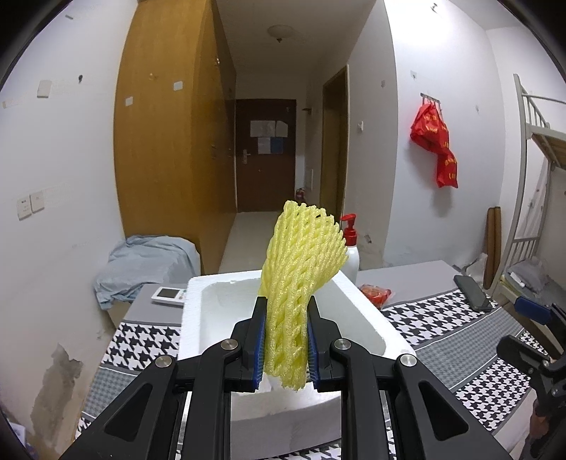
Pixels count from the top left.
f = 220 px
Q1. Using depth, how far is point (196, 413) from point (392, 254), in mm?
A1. 1632 mm

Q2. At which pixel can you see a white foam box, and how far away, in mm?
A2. (357, 318), 191 mm

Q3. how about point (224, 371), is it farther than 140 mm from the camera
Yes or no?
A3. No

